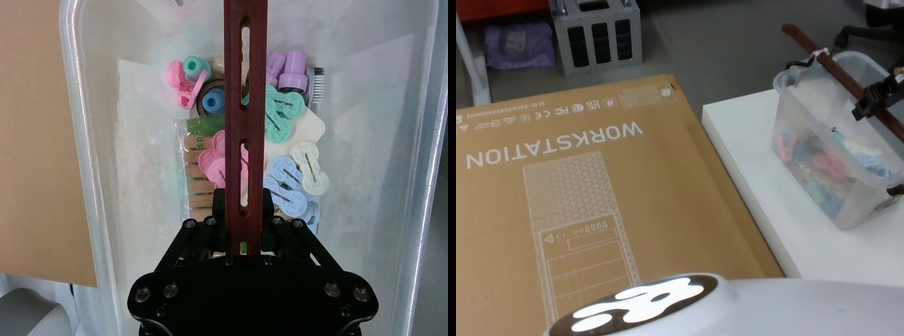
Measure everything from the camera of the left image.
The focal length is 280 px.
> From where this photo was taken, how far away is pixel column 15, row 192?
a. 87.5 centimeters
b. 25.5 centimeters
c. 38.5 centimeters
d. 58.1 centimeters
c.
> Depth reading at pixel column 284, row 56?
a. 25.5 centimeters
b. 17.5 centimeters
a.
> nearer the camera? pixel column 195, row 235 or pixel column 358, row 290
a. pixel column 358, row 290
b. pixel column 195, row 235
a.
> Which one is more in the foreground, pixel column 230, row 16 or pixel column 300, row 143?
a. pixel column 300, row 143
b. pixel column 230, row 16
b.
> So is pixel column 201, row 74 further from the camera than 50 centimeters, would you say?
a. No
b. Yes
a.
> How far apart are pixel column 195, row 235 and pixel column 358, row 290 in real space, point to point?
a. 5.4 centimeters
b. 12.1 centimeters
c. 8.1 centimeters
c.
